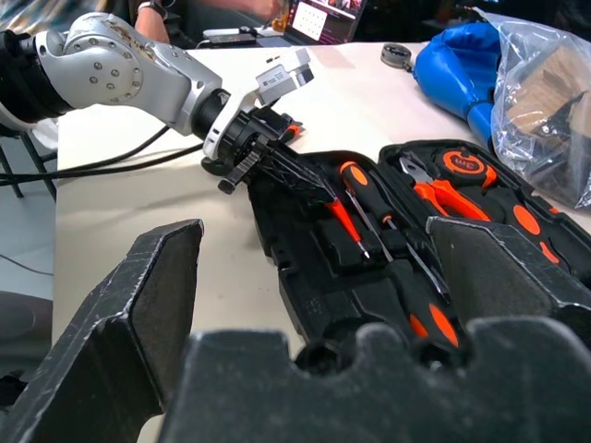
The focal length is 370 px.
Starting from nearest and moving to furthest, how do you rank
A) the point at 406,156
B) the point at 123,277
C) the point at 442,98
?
the point at 123,277 → the point at 406,156 → the point at 442,98

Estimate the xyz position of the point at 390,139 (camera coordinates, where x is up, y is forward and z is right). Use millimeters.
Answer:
(103, 477, 131)

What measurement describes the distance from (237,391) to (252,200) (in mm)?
294

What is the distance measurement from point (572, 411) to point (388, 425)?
0.024 metres

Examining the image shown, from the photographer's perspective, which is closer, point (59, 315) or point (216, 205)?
point (59, 315)

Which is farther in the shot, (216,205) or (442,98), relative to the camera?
(442,98)

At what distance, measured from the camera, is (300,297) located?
26.8 centimetres

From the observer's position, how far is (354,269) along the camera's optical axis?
29.0cm

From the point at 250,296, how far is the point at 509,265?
0.746 feet

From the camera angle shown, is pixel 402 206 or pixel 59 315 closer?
pixel 59 315

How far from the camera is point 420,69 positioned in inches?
22.01

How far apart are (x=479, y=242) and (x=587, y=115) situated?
433mm

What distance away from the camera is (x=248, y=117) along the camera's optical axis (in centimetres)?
29.9

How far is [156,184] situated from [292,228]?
145 mm

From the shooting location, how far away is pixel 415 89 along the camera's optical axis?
0.614 meters

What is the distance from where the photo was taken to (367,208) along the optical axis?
34.3 cm

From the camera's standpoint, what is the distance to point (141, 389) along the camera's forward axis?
6.4 centimetres

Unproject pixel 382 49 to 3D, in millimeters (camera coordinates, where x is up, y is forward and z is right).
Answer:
(324, 695, 178)

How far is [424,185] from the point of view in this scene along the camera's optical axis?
0.368 m

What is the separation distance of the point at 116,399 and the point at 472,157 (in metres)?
0.435

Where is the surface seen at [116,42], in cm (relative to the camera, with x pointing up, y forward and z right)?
(12.5, 25.9, -12.3)

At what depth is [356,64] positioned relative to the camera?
671mm

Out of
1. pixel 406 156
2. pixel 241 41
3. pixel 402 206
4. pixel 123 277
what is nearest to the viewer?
pixel 123 277
